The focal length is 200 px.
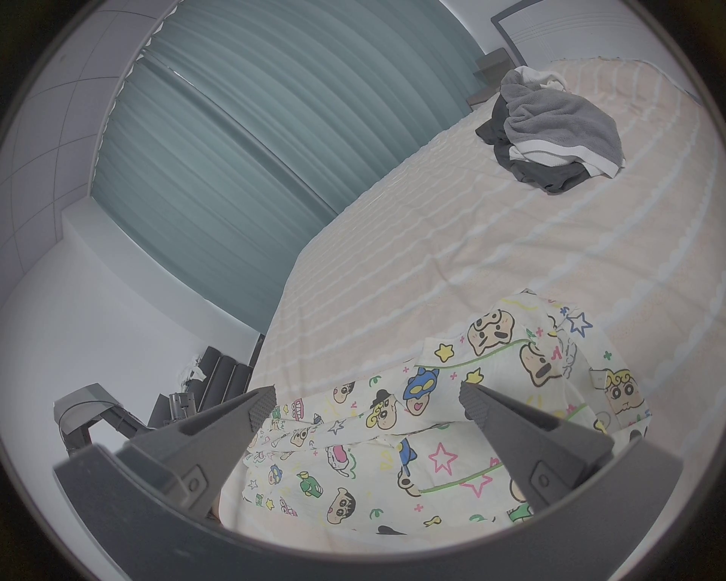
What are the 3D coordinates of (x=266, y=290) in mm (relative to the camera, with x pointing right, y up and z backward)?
(-963, 5, -1837)

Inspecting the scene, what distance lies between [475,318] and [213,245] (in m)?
2.00

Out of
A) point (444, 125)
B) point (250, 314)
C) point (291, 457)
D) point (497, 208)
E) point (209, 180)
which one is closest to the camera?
point (291, 457)

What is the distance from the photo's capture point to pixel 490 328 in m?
0.16

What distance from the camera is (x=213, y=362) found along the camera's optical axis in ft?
5.17

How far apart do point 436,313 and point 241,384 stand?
7.035 feet

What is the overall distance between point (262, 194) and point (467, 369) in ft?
5.27

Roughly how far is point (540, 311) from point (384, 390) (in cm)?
20.1

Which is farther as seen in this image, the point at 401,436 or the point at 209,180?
the point at 209,180

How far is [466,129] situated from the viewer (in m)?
0.62

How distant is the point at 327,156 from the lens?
1.15 m

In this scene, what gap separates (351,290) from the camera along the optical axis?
483mm

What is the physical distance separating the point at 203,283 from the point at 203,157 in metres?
1.23

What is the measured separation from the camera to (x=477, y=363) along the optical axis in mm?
155

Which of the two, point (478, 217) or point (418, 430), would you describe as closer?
point (418, 430)

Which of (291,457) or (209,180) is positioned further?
(209,180)

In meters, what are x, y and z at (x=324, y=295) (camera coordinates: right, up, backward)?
(-0.112, -0.015, -0.576)

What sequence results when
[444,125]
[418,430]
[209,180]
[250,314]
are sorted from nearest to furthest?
[418,430] < [444,125] < [209,180] < [250,314]

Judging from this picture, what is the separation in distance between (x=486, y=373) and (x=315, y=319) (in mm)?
453

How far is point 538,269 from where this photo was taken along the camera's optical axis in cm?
18.6

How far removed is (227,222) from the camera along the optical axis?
1.37 metres

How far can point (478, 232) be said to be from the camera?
0.29 m

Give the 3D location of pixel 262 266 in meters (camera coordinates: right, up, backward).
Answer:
(-0.924, 0.220, -1.673)
